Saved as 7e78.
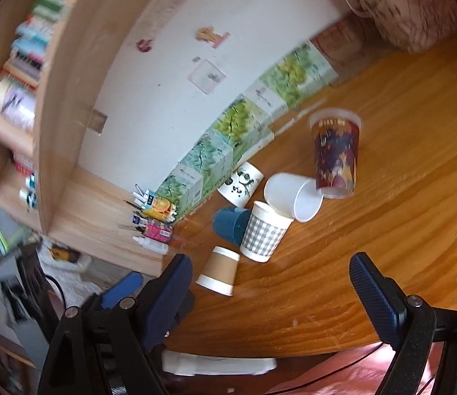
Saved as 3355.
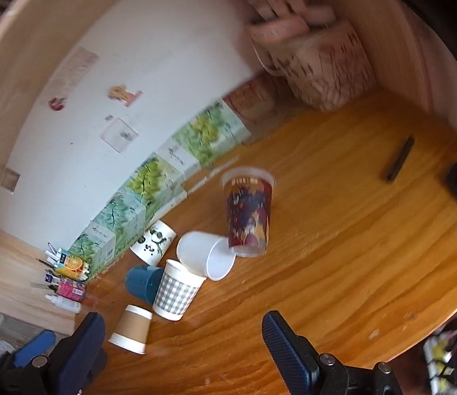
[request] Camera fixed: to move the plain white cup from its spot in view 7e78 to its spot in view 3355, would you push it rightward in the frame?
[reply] no
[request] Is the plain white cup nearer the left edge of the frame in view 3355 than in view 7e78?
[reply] yes
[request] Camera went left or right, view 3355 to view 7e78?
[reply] left
